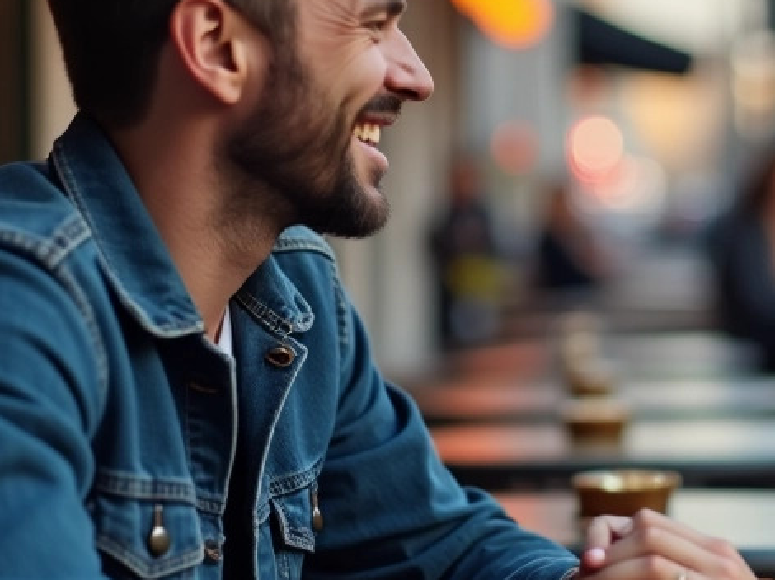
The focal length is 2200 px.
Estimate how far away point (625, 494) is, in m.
2.93
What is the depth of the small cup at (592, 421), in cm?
423.4
